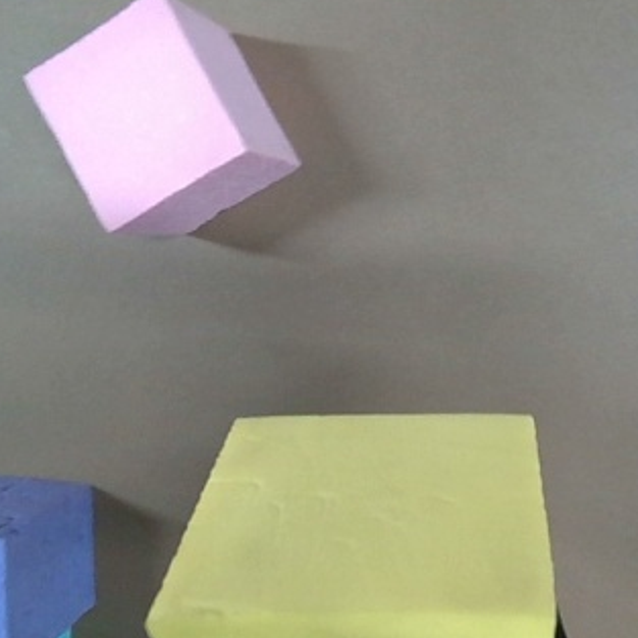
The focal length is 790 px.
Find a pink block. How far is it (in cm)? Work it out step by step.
Location: (153, 109)
Edges: (108, 23), (212, 215)
Apparent size = √((212 − 108)² + (215 − 23)²) = 218 px
Physical size ≈ 7.7 cm
Depth = focal length × physical size / apparent size = 790 × 7.7 / 218 = 27.9 cm
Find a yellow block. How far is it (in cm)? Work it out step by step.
Location: (353, 612)
Edges: (149, 616), (555, 616)
Apparent size = 555 − 149 = 406 px
Physical size ≈ 6.1 cm
Depth = focal length × physical size / apparent size = 790 × 6.1 / 406 = 11.9 cm
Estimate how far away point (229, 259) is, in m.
0.333
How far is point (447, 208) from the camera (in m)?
0.316
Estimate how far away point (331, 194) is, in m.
0.322
